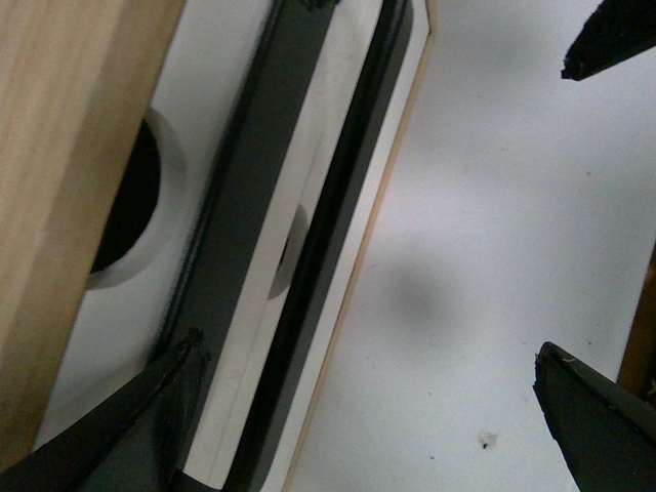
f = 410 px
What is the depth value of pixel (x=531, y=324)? 23.3 centimetres
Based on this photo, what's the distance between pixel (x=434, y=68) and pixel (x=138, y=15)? 23.4 centimetres
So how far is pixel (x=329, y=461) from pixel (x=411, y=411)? 6.3 centimetres
